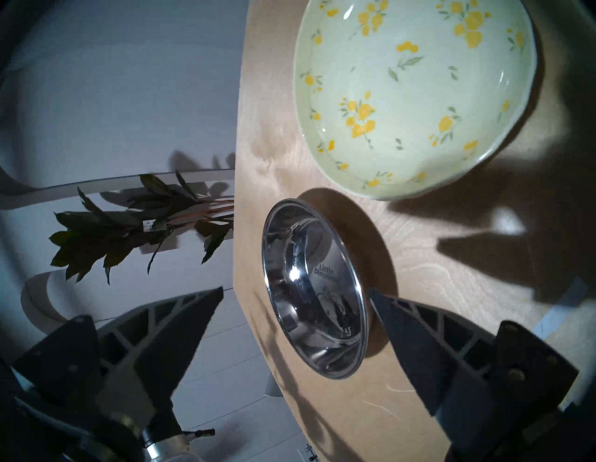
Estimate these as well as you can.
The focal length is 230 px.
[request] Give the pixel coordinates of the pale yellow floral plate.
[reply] <409, 96>
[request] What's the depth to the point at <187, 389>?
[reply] 179.6 cm
